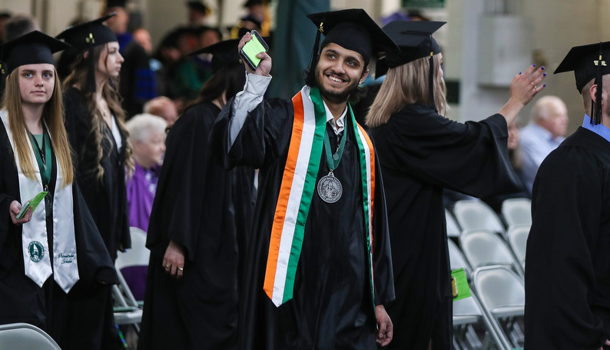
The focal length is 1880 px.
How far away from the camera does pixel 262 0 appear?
78.3 feet

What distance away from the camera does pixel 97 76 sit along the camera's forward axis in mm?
11094

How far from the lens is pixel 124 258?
1205cm

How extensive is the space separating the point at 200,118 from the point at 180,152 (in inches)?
9.2

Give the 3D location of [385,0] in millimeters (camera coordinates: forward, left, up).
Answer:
(27094, -1160, 2520)

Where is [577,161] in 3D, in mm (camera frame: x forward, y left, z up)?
(6977, -1013, 49)

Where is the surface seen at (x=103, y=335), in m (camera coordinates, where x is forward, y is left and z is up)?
(10.38, 1.12, -0.88)

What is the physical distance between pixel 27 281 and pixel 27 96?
0.94m

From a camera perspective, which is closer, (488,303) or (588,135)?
(588,135)

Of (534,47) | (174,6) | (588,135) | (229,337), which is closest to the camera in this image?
(588,135)

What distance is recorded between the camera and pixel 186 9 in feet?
92.6

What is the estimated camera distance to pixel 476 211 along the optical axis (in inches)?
637

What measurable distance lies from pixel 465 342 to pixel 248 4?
9549mm

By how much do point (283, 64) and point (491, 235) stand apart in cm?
209

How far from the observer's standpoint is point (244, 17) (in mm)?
20922

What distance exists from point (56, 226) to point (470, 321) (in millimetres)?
2863

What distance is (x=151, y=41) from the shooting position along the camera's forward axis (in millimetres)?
28469

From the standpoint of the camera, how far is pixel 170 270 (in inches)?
405

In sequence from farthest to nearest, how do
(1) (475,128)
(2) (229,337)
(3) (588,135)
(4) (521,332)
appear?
(4) (521,332) > (2) (229,337) > (1) (475,128) > (3) (588,135)

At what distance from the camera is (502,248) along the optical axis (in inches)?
535

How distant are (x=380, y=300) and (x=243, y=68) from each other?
11.3 feet

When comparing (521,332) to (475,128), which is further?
(521,332)

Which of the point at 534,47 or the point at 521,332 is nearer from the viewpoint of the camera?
the point at 521,332
